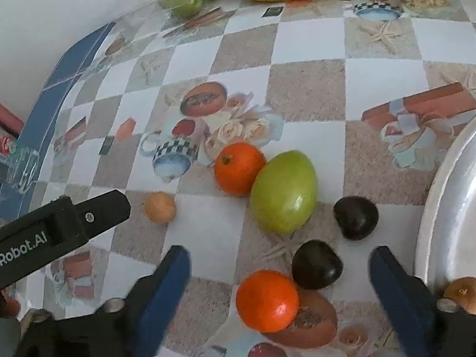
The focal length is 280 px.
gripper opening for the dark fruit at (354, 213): 2.4 cm.
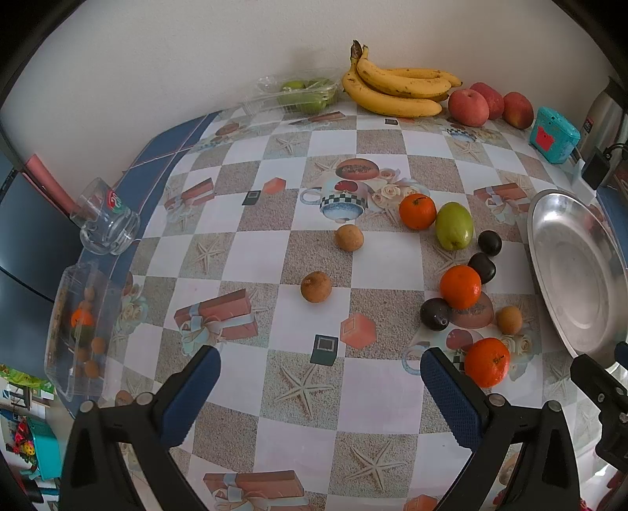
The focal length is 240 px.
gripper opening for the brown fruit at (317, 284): 2.7 cm.
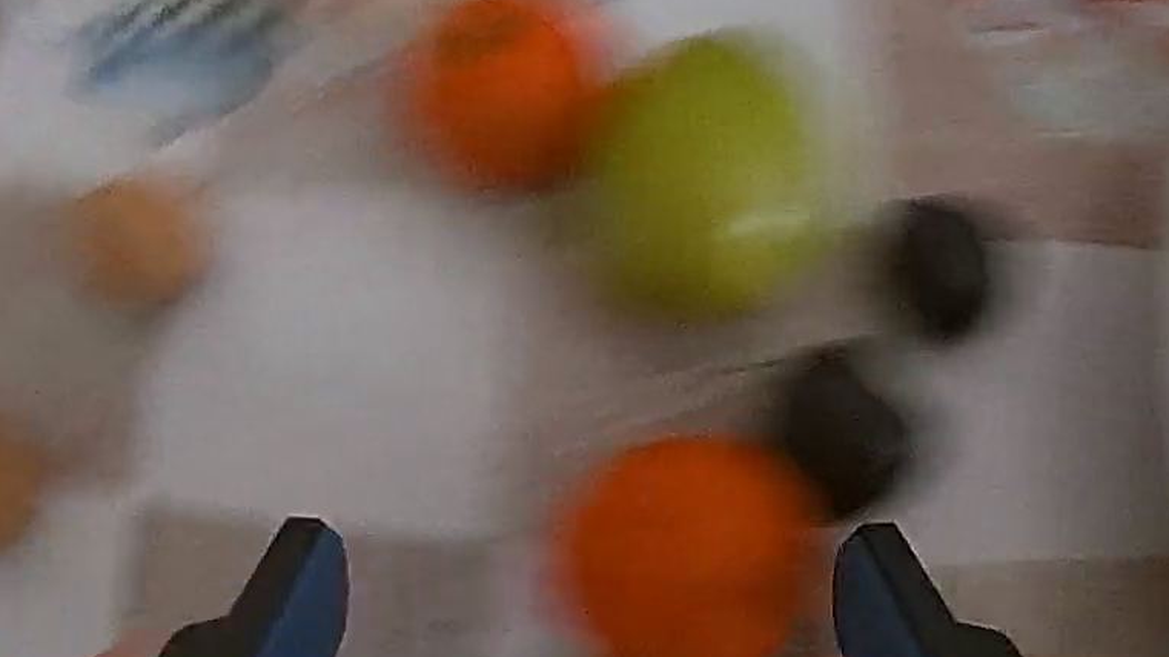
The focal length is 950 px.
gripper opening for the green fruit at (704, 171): 3.6 cm.
